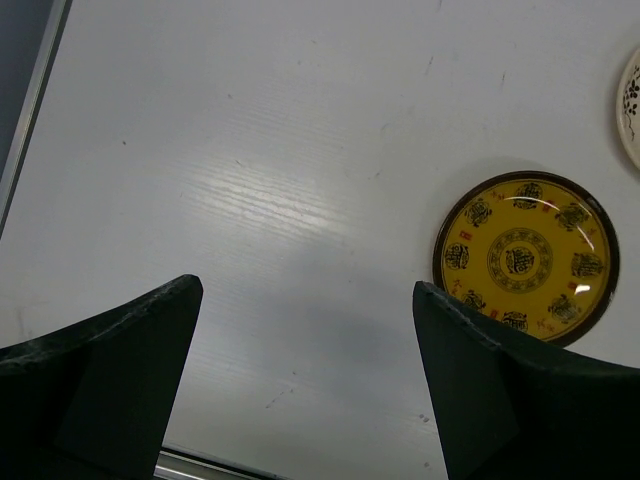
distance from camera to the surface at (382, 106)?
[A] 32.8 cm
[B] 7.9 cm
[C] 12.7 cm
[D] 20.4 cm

[A]

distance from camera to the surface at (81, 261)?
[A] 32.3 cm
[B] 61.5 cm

[A]

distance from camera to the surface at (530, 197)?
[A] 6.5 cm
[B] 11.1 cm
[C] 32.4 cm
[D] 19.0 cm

[C]

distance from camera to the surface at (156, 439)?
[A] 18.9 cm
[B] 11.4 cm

[B]

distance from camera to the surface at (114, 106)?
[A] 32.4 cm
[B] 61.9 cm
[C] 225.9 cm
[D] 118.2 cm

[A]

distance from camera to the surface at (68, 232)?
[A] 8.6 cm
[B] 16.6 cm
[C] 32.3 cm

[C]

